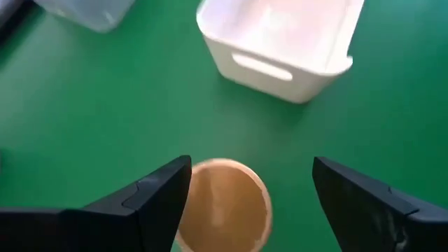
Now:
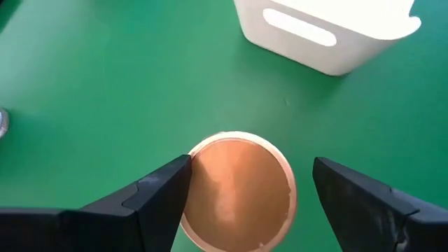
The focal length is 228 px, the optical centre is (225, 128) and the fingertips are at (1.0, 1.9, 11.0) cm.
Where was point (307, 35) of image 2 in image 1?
[270, 72]
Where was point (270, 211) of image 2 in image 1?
[250, 226]
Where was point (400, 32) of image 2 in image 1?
[337, 69]
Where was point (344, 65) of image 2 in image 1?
[304, 95]
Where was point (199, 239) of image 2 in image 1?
[190, 250]
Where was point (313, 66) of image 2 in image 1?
[280, 97]
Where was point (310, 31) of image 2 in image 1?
[271, 69]
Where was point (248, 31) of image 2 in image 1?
[223, 70]
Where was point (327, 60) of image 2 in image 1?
[290, 91]
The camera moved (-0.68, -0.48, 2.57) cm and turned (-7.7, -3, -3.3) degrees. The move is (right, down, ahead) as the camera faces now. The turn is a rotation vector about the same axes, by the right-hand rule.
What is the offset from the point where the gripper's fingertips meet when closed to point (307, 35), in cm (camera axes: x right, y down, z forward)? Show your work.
In image 1: (270, 72)
Lens distortion: small
Corrected for the turn = (270, 72) rotated by (7.7, 3, 3.3) degrees = (289, 41)
Shift in x = 289 − 307 = -18 px
Pixels from centre = 289 − 225 = 64 px
Depth = (focal length × move right − pixels from centre × move ahead) ÷ shift = (228 × (-0.68) − 64 × 2.57) ÷ (-18) = (-155.04 − 164.48) ÷ (-18) = -319.52 ÷ (-18) = 17.8 cm
Right of the camera = (x − centre x) × depth ÷ focal length = (307 − 225) × 17.8 ÷ 228 = 6.4 cm
Down from the camera = (y − centre y) × depth ÷ focal length = (35 − 128) × 17.8 ÷ 228 = -7.3 cm
Offset = (right, down, depth) − fingertips = (6.4, -7.3, 17.8) − (1.0, 1.9, 11.0) = (5.4, -9.2, 6.8) cm
Between the fingers? no
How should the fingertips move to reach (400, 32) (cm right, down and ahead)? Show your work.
In image 1: (337, 69)
Lens distortion: small
Corrected for the turn = (337, 69) rotated by (7.7, 3, 3.3) degrees = (362, 40)
Shift in x = 362 − 400 = -38 px
Pixels from centre = 362 − 225 = 137 px
Depth = (focal length × move right − pixels from centre × move ahead) ÷ shift = (228 × (-0.68) − 137 × 2.57) ÷ (-38) = (-155.04 − 352.09) ÷ (-38) = -507.13 ÷ (-38) = 13.3 cm
Right of the camera ≈ 10.4 cm
Down from the camera ≈ -5.7 cm
Offset = (right, down, depth) − fingertips = (10.4, -5.7, 13.3) − (1.0, 1.9, 11.0) = (9.4, -7.6, 2.3) cm
Between the fingers? no
